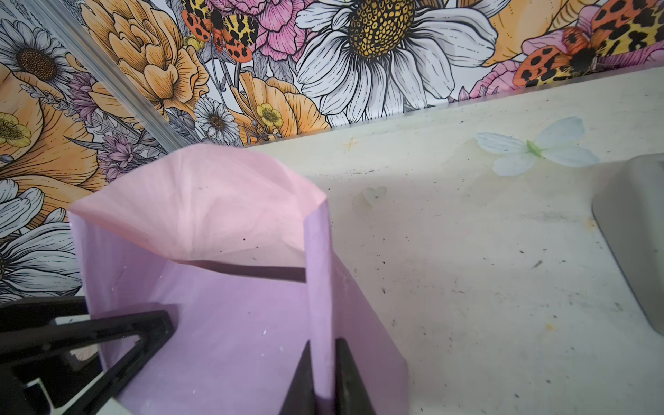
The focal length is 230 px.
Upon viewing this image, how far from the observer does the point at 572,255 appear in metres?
0.20

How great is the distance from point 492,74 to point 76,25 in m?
0.84

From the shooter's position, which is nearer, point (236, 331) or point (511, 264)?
point (236, 331)

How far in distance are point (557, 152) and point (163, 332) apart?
15.66 inches

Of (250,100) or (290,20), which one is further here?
(250,100)

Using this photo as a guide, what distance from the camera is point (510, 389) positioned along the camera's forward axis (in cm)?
16.6

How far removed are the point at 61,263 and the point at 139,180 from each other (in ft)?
2.05

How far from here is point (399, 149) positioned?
36.3 centimetres

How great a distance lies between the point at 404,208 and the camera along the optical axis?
29.4cm

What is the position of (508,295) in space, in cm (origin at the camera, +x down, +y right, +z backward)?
(6.1, 15.7, -19.9)

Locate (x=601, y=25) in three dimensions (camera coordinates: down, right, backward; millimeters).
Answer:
(-228, 346, -294)

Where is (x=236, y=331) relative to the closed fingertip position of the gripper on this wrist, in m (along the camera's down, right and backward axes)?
(0.007, -0.048, -0.033)

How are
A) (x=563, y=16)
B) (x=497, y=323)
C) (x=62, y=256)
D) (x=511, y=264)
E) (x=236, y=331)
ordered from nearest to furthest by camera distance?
(x=236, y=331) → (x=497, y=323) → (x=511, y=264) → (x=563, y=16) → (x=62, y=256)

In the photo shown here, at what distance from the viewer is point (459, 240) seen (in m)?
0.24

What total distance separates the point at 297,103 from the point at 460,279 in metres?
0.44

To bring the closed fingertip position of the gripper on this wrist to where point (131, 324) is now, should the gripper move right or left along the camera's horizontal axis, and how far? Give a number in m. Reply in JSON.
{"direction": "left", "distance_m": 0.105}

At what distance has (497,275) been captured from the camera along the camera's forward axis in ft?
0.69

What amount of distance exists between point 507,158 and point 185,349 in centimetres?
35.9

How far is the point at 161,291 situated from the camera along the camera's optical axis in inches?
5.85

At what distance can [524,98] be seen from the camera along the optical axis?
0.33 m

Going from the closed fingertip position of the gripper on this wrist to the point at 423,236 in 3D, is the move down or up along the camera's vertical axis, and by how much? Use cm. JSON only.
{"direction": "up", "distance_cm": 3.3}

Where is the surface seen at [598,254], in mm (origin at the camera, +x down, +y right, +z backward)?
(26, 226, -193)

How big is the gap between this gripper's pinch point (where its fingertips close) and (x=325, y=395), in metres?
0.03

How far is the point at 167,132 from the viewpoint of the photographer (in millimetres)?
680

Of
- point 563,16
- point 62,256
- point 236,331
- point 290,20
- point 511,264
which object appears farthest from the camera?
point 62,256

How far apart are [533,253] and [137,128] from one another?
85.8 cm

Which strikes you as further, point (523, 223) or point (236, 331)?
point (523, 223)
